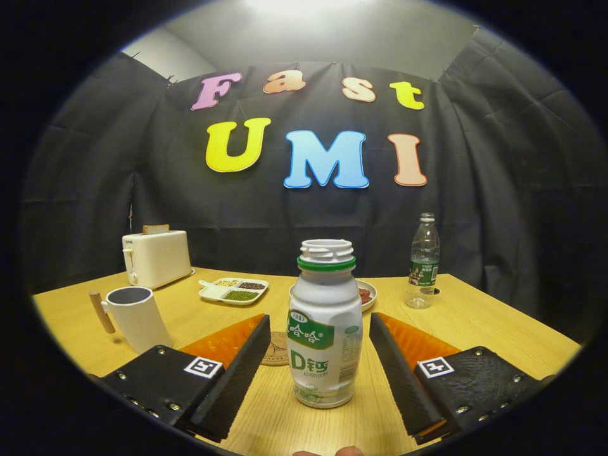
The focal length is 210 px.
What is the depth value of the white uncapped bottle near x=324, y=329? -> 11.5 cm.
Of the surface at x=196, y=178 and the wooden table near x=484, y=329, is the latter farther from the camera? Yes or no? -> no
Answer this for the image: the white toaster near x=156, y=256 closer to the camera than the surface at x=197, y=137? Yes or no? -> yes
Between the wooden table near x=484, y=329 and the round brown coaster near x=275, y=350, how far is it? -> It's about 36.5 cm.
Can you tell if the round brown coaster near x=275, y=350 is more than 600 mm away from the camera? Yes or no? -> no
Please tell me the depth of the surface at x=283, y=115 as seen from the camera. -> Somewhere near 88.3 cm.
